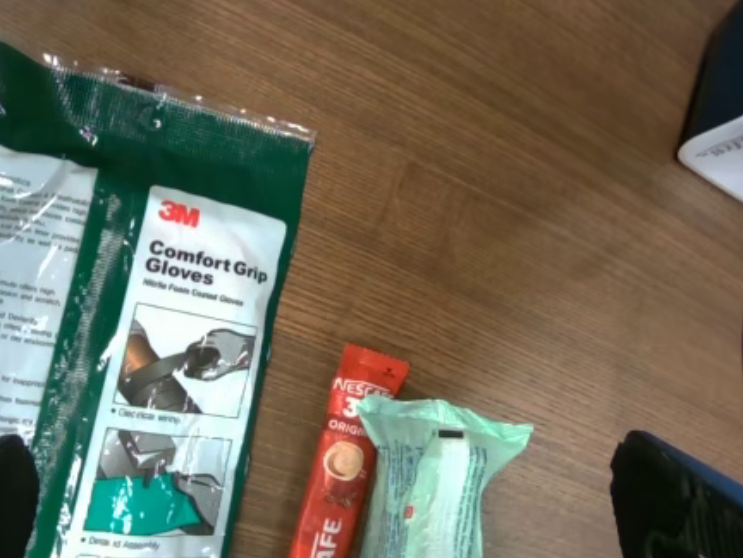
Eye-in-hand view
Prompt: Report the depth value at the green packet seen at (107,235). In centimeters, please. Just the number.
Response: 21.2

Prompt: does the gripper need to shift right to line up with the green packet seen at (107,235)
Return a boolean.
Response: false

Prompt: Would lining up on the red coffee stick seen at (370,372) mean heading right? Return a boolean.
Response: true

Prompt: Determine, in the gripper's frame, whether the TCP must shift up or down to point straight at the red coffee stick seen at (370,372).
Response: down

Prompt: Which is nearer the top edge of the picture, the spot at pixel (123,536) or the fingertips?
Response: the fingertips

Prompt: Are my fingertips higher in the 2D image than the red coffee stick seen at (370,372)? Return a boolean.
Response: false

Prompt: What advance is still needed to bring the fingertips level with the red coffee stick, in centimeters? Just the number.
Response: 13.5

